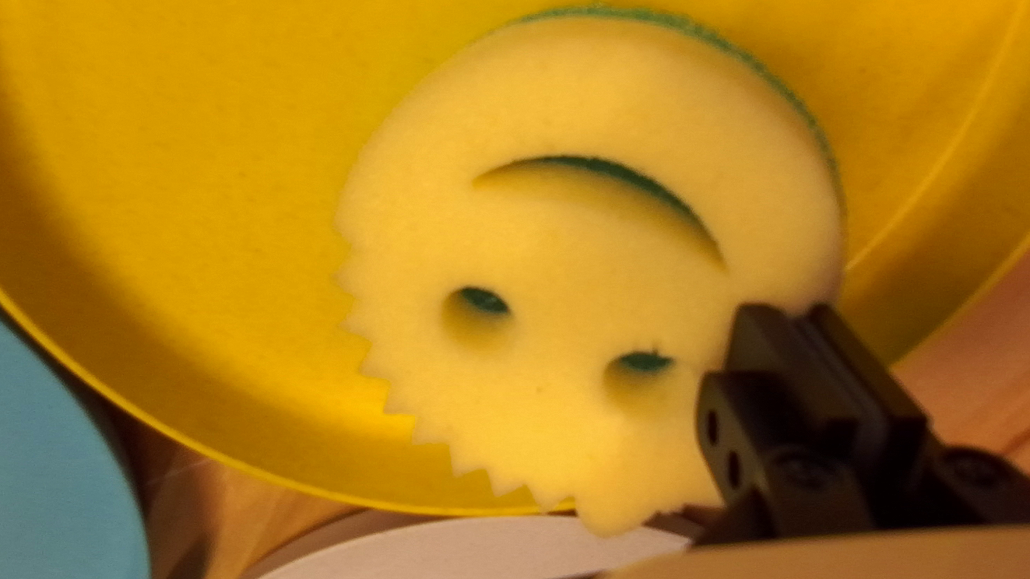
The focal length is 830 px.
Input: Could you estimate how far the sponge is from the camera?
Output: The camera depth at the sponge is 15.7 cm.
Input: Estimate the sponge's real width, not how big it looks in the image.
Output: The real-world width of the sponge is close to 7.7 cm.
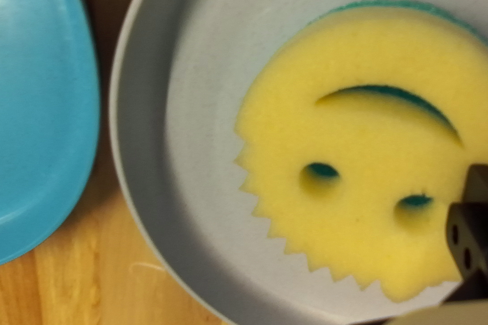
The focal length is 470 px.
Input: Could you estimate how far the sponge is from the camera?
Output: The camera depth at the sponge is 15.5 cm.
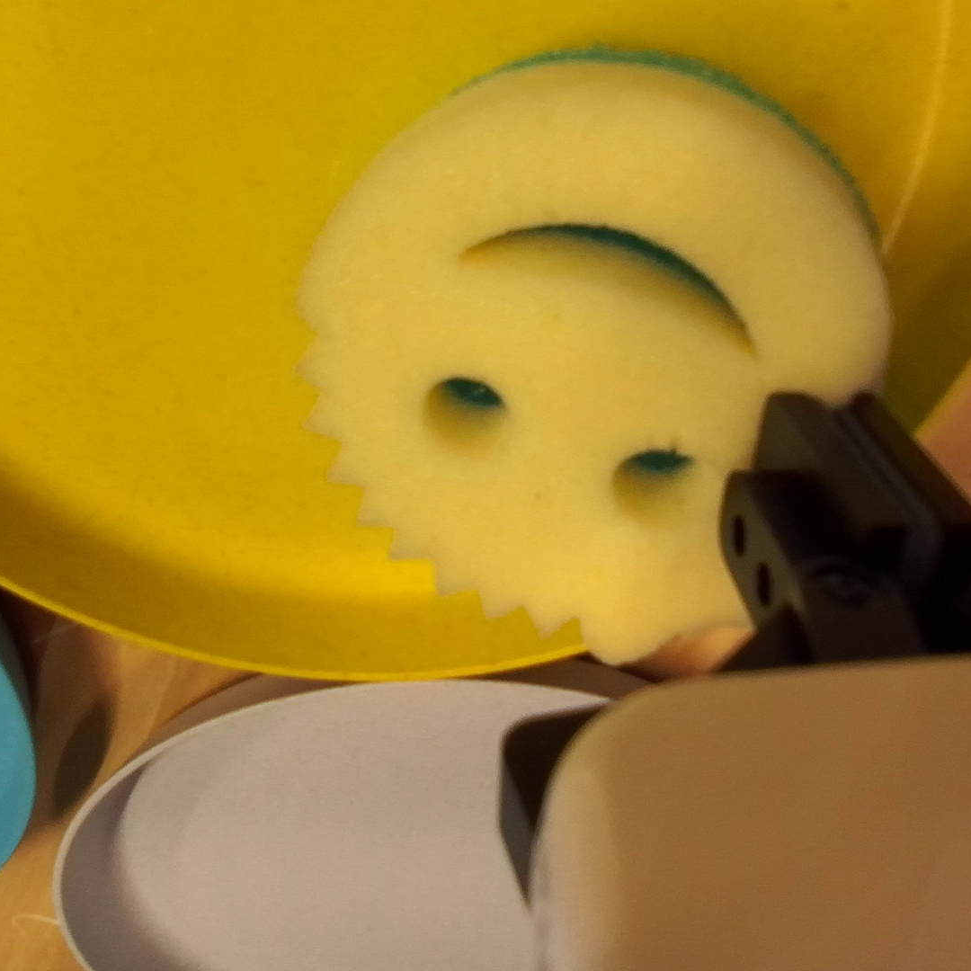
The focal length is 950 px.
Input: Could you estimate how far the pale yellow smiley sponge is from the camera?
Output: The camera depth at the pale yellow smiley sponge is 15.6 cm.
